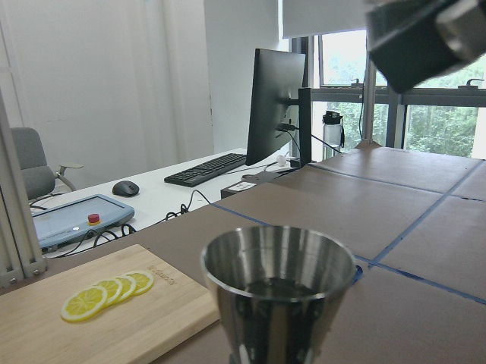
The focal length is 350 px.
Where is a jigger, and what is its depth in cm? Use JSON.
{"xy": [279, 280], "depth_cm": 13.8}
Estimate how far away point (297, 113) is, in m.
1.31
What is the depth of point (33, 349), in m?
0.39
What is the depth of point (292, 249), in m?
0.14
